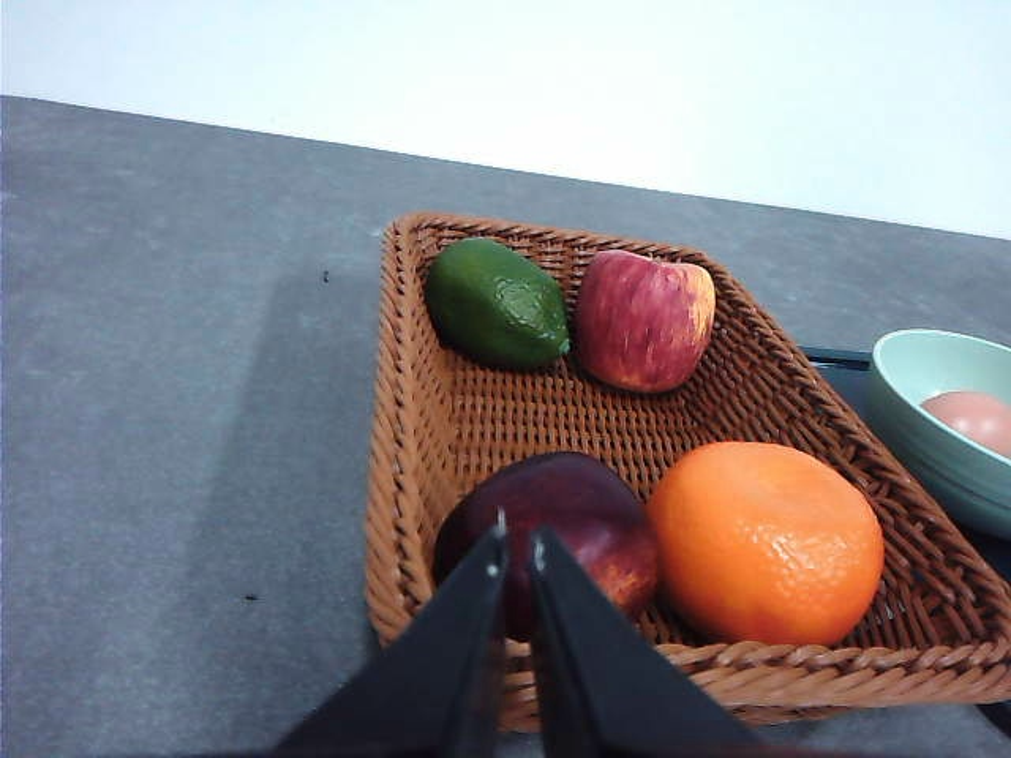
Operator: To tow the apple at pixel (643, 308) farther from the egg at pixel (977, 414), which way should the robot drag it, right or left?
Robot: left
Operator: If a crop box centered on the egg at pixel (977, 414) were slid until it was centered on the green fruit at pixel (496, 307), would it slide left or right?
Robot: left
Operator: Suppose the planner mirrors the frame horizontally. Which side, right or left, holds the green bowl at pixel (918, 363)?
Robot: left
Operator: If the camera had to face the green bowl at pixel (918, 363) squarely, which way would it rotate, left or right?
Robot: right
